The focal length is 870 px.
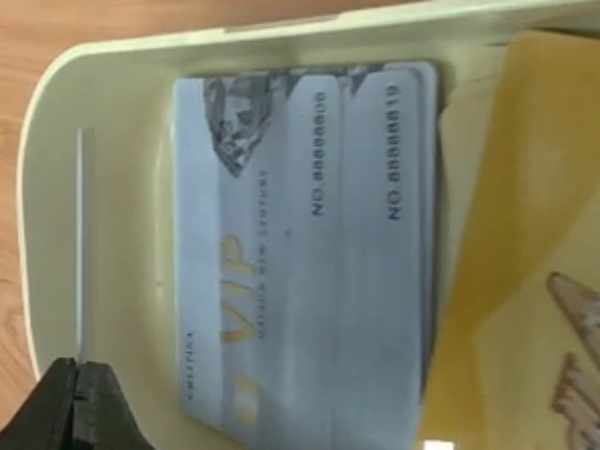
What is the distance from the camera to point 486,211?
0.503ft

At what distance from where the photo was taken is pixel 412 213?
0.166 meters

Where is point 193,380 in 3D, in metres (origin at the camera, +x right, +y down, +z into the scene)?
(-0.027, 0.040, 0.218)

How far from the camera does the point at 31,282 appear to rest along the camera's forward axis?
20.9cm

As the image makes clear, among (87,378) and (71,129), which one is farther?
(71,129)

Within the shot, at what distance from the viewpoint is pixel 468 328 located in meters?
0.159

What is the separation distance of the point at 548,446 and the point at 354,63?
0.078 metres

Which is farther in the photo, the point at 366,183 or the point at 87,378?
the point at 366,183

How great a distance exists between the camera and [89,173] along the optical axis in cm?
21.2

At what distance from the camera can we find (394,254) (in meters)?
0.169

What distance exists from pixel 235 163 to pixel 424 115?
51 mm

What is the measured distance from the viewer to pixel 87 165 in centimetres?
21.1

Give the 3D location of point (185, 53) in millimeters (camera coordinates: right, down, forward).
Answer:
(-25, -37, 188)

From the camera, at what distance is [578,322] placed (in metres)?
0.145

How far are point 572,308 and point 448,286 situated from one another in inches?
0.96

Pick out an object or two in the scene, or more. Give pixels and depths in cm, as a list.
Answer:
- card (81,238): 21.5 cm

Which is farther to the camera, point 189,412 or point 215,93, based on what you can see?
point 189,412

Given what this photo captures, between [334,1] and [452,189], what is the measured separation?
0.173ft
